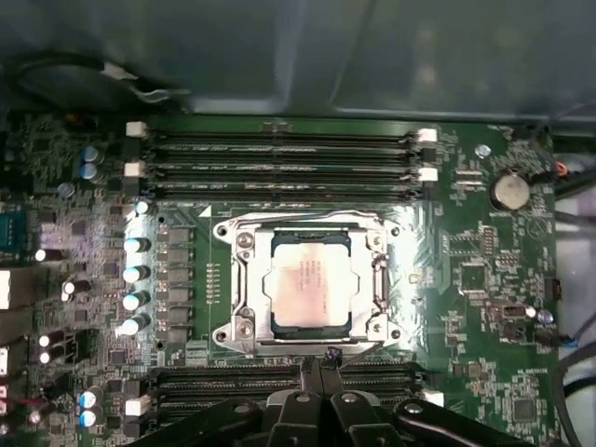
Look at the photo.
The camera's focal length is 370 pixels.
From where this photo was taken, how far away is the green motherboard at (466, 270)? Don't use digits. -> Eight inches.
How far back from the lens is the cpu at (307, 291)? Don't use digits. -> Eight inches.
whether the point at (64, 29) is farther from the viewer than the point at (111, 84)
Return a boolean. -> False
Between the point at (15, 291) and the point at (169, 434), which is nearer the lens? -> The point at (169, 434).
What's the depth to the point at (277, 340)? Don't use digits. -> Eight inches.
